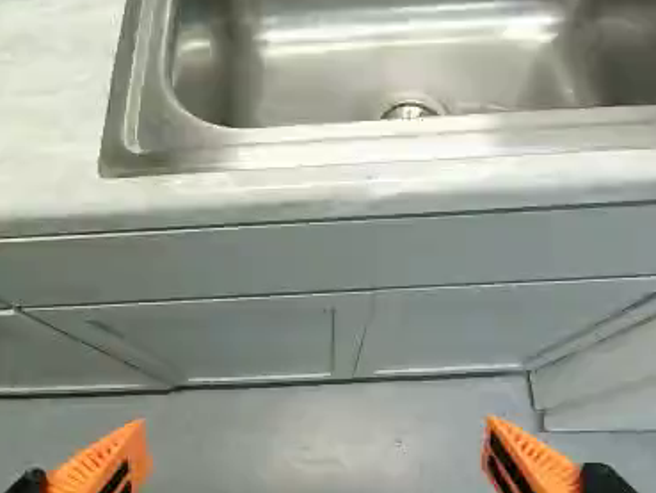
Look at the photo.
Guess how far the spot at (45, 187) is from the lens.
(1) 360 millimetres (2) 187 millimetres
(1)

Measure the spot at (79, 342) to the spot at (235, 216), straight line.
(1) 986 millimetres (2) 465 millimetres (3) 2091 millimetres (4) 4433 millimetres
(2)

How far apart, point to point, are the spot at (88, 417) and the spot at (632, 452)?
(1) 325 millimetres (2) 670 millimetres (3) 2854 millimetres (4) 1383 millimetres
(4)

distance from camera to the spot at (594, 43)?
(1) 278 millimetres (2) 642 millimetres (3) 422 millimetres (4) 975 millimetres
(2)

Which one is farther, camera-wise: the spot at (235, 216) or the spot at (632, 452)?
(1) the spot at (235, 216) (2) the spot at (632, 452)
(2)

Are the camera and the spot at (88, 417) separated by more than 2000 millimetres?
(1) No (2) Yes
(1)

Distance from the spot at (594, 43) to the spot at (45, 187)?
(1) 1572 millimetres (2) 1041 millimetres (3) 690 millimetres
(3)

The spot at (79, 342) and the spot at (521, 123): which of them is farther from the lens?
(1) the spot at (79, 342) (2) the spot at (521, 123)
(1)

